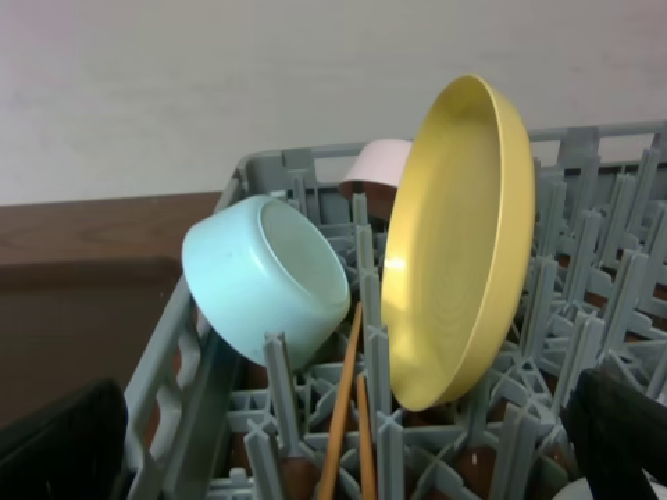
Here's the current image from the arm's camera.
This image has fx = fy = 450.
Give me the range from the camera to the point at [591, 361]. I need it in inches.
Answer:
9.0 in.
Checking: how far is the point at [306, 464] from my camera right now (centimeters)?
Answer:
About 26.4 cm.
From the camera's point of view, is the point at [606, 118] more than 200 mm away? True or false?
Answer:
true
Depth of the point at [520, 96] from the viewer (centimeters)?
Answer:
Around 55.6 cm.
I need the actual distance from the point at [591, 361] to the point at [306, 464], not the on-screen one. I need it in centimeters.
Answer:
It comes to 16.7 cm.
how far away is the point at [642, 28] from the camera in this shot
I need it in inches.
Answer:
Looks like 20.3 in.
